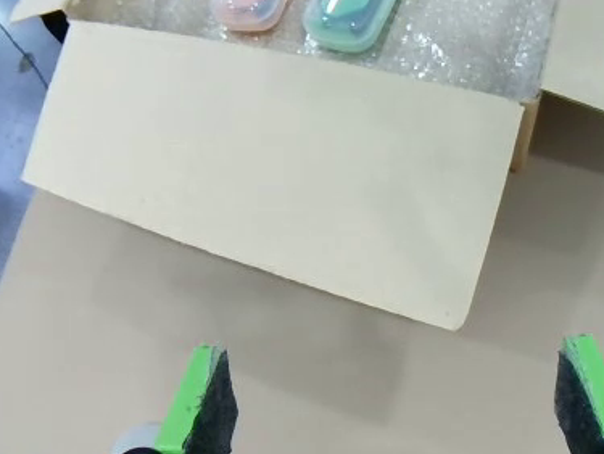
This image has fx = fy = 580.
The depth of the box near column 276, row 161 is 34.2cm.
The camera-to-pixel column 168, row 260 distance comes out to 44.6cm.
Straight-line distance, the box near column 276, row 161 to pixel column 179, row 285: 14.8cm.
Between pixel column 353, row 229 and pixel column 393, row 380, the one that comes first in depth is pixel column 353, row 229.
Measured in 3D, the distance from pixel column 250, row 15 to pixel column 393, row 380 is 30.6cm.
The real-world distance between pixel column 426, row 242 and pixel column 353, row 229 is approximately 4.1cm.
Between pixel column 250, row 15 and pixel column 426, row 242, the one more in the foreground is pixel column 426, row 242.
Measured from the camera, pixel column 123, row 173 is 38.0cm away.
